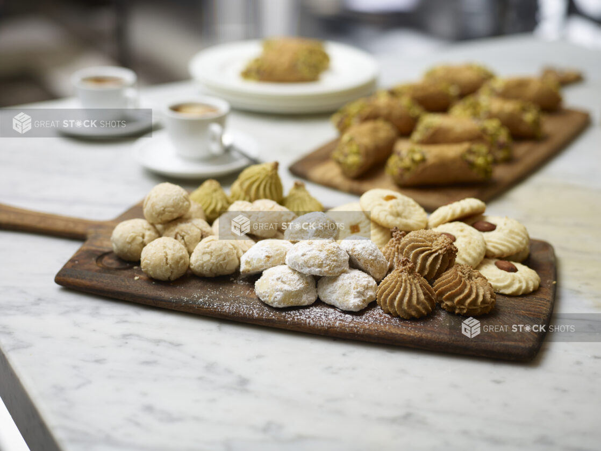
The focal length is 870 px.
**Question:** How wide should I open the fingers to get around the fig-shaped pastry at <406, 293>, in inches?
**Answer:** My estimate is 1.6 inches.

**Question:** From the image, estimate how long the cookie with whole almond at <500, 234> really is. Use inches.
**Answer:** I'd guess 2.0 inches.

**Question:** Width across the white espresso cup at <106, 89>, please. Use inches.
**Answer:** Approximately 2.8 inches.

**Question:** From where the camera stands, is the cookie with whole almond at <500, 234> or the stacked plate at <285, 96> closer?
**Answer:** The cookie with whole almond, by the look of it.

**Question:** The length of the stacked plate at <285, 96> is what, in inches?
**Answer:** around 8.5 inches

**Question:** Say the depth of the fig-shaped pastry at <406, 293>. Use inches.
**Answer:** About 24.8 inches.

